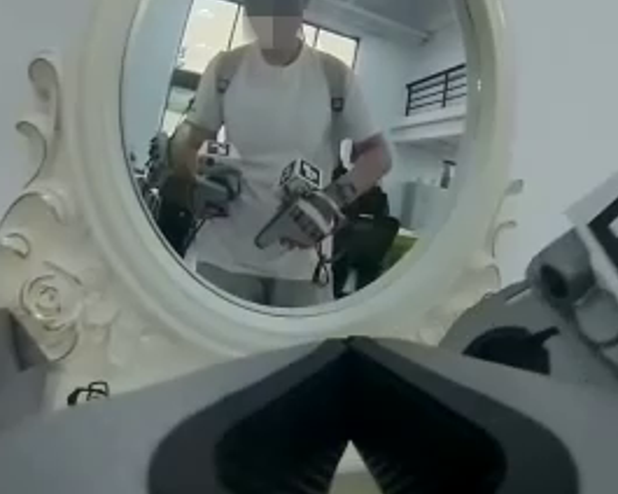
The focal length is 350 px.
Q: Estimate the distance that separates the surface at (416, 255) and the surface at (346, 171). Give it in centimetres.
A: 15.2 centimetres
Q: quick q: the surface at (346, 171) farther from cam than the surface at (465, 397)?
A: Yes
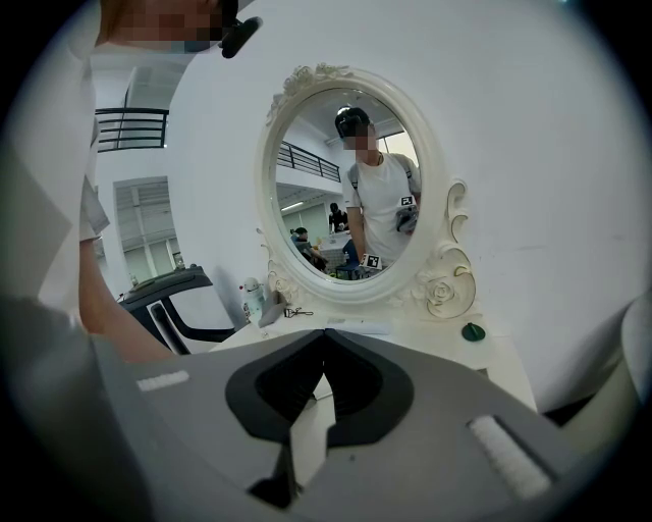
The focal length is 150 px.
Q: Estimate the distance that separates the surface at (388, 329) and the surface at (336, 280). Give it in centimetres.
A: 21.1 centimetres
Q: quick q: the surface at (288, 171) farther from cam than the surface at (388, 329)?
A: Yes
